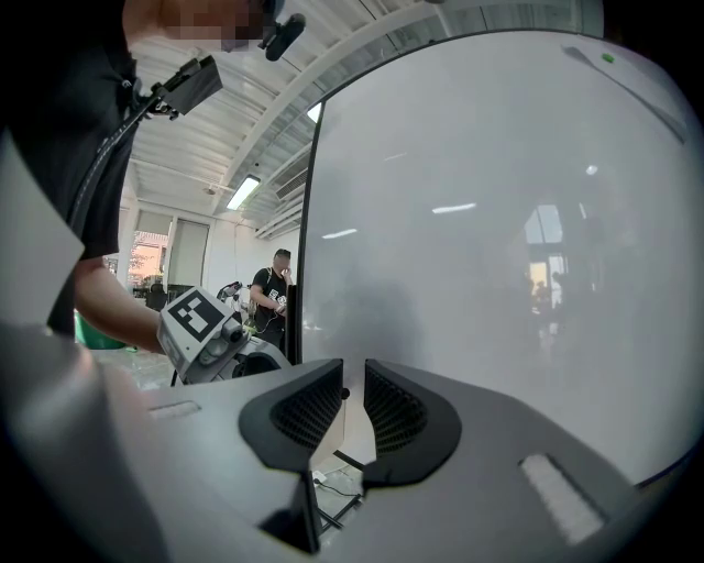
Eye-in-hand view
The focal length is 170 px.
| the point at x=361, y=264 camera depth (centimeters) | 24 |
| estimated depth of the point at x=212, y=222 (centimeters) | 303 |
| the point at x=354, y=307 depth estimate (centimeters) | 24 |
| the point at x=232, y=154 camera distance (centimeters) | 159 |
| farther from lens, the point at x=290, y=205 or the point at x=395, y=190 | point at x=290, y=205 |
